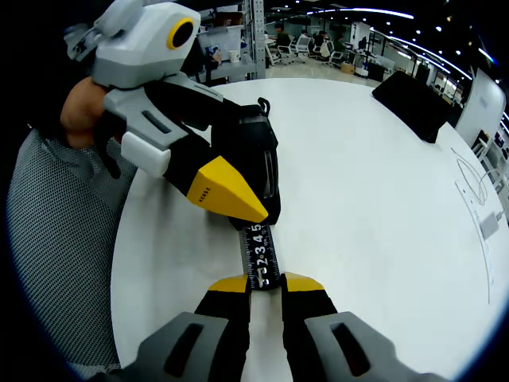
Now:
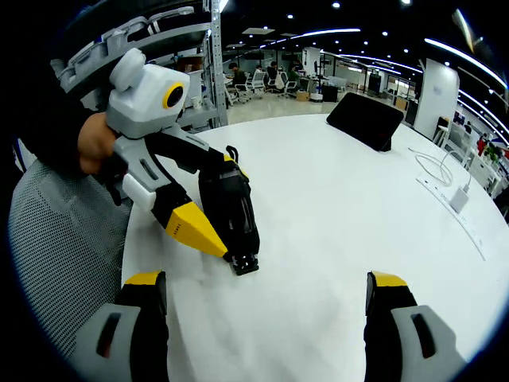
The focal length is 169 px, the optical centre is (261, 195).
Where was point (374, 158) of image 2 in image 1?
[417, 148]
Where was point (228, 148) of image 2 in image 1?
[260, 100]
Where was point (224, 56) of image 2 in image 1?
[268, 17]
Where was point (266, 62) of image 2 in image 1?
[313, 29]
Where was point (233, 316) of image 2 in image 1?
hidden
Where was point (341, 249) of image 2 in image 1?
[368, 242]
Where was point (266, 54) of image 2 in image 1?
[312, 21]
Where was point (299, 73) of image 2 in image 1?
[346, 45]
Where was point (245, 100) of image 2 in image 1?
[287, 62]
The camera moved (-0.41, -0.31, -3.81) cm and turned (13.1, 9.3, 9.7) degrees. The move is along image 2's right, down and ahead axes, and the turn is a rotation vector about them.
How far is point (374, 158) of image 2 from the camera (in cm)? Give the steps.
In image 1: (417, 148)
Lens distortion: too large to triangulate
Estimated depth ≈ 33.1 cm
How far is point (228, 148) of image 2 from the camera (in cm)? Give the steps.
In image 1: (260, 100)
Lens distortion: too large to triangulate
Estimated depth ≈ 36.8 cm
